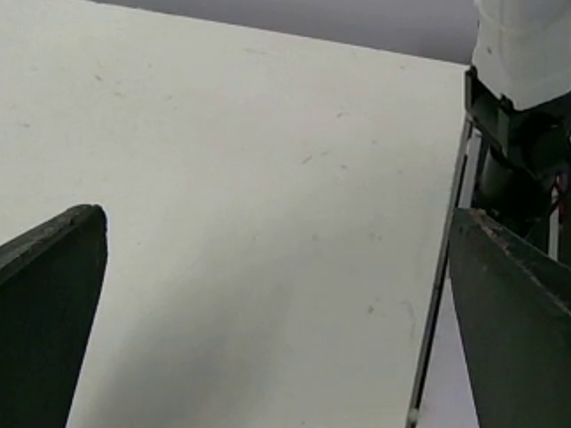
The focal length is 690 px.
Between the spot at (110,289) and the spot at (307,11), the one more in the foreground is the spot at (110,289).
The range from the camera to the spot at (6,397) is ten centimetres.
In this image, the depth of the spot at (228,88) is roughly seventy-seven centimetres.
The real-world distance between the spot at (281,273) and the spot at (307,11) is approximately forty-four centimetres.
Straight-line distance, the spot at (6,397) to the spot at (439,50): eighty-two centimetres.
